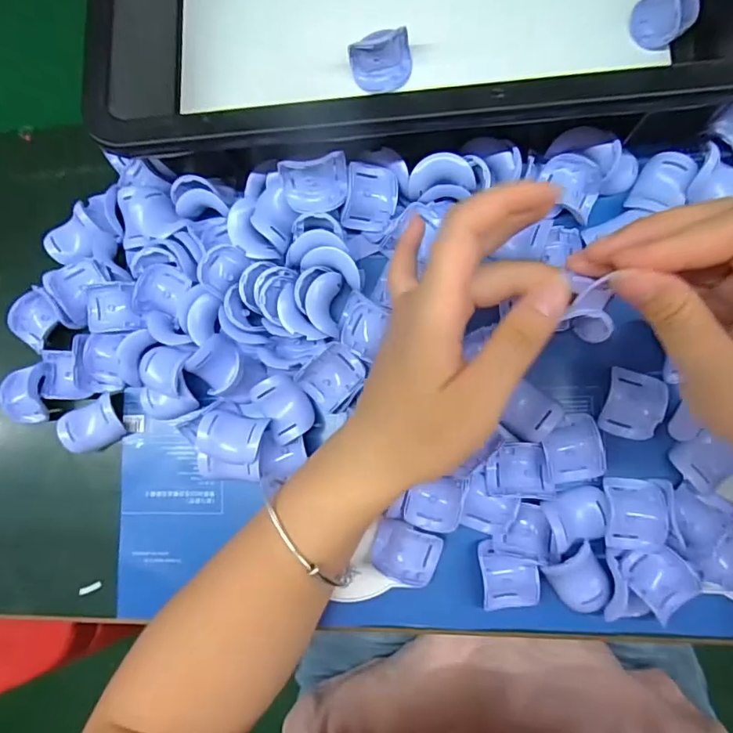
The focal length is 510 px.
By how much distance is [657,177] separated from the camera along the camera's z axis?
0.295 meters

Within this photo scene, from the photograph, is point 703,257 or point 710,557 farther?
point 710,557

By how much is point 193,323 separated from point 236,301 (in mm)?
28

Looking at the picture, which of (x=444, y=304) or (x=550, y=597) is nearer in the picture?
(x=444, y=304)

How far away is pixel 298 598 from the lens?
10.22 inches

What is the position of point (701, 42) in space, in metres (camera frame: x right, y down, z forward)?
(0.194, -0.188, 0.297)

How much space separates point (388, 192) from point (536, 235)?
0.293 ft

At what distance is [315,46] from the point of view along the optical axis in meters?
0.386

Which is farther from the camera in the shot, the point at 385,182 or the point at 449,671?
the point at 449,671

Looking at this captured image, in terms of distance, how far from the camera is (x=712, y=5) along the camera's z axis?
28.8 cm

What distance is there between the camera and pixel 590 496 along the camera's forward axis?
0.281 metres

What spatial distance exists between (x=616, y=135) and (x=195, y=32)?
0.282 m

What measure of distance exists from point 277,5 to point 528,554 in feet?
1.355

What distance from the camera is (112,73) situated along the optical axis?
0.272 meters

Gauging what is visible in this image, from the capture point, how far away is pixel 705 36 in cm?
29.4

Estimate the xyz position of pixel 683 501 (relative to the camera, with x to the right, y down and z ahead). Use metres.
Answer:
(0.173, 0.074, 0.280)

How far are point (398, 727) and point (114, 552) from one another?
8.61 inches

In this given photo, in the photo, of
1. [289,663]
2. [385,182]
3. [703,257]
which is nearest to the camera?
[703,257]

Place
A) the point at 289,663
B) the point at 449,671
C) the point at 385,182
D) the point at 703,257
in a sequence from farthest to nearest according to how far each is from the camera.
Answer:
the point at 449,671
the point at 385,182
the point at 289,663
the point at 703,257

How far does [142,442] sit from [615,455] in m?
0.290

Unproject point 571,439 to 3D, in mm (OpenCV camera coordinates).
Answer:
(117, 42, 293)

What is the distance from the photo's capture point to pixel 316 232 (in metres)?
0.296

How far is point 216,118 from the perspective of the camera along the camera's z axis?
25.5 centimetres
